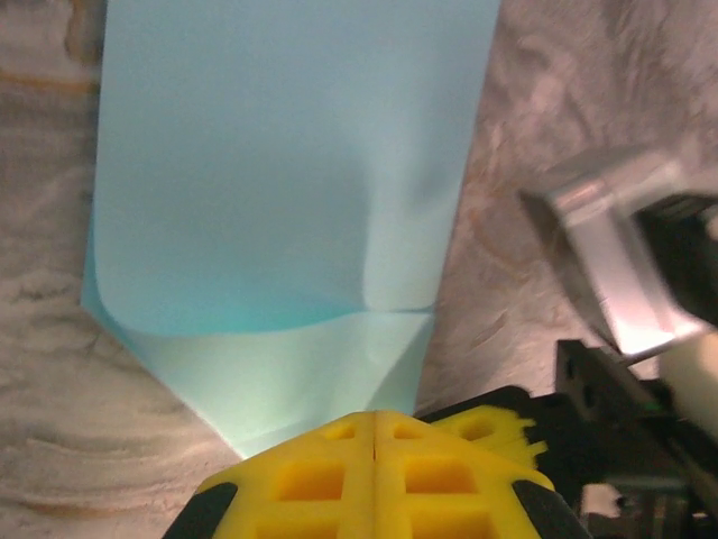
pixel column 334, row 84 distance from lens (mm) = 105
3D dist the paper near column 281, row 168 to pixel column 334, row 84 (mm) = 25
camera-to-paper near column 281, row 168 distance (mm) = 100
